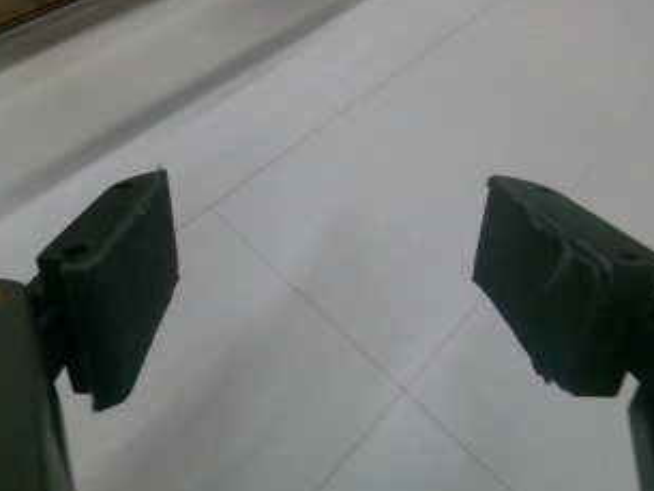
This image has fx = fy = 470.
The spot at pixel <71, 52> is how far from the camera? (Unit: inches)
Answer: 8.0 in
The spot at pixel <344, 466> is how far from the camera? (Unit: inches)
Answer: 5.2 in
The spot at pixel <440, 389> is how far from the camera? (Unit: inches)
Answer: 5.8 in
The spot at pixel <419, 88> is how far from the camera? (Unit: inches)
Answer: 8.5 in
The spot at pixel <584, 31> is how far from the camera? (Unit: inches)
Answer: 10.0 in
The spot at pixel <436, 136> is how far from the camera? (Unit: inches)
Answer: 8.0 in
